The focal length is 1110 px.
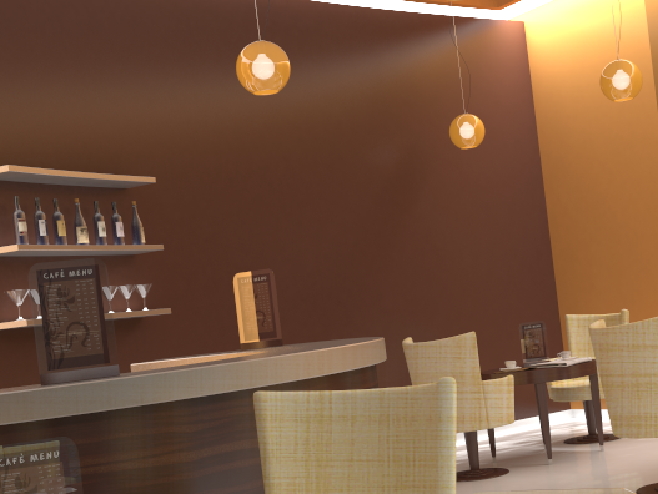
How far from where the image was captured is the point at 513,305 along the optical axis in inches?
394

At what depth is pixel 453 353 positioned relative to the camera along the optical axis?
733 centimetres

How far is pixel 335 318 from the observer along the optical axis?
8.87 m

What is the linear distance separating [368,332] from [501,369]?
1.48 m

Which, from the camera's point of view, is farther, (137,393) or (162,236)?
(162,236)

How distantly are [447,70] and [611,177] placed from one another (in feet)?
5.72

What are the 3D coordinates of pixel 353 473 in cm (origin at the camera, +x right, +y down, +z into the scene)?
(7, 68, 328)

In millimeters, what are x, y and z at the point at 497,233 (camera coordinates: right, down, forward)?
(1532, -121, 10000)

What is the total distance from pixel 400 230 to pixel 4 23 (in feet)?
12.3

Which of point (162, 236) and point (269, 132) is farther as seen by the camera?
point (269, 132)

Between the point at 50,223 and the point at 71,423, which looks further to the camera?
the point at 50,223

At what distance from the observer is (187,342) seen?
7.84 m

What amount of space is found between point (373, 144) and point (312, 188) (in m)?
0.79

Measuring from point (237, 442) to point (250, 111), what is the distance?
16.4 ft

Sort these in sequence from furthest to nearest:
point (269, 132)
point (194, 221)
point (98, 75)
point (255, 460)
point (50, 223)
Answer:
1. point (269, 132)
2. point (194, 221)
3. point (98, 75)
4. point (50, 223)
5. point (255, 460)

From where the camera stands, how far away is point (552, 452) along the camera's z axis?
8.28 meters

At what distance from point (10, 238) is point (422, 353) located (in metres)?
2.70

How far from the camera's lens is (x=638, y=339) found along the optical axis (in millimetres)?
5877

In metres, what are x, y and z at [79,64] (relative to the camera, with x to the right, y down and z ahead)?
(-1.59, -1.17, 7.41)

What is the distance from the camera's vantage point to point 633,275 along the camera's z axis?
30.9 feet

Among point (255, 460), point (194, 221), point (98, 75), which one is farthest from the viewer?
point (194, 221)

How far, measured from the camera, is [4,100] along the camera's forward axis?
22.4ft

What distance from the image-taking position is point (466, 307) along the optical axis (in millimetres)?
9707
